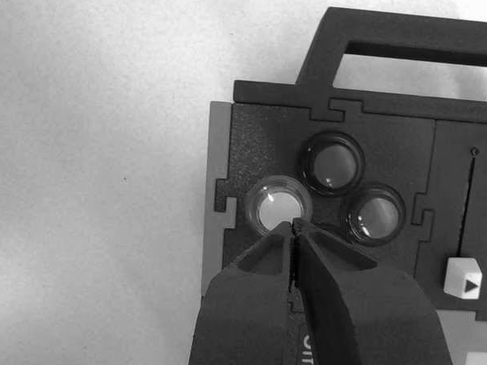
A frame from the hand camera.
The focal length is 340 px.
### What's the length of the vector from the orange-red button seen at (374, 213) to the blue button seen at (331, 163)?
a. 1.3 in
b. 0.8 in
a. 1.3 in

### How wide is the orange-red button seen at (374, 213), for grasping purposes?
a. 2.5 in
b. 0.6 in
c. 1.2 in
c. 1.2 in

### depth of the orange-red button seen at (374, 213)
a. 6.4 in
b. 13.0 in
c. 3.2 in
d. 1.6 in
a. 6.4 in

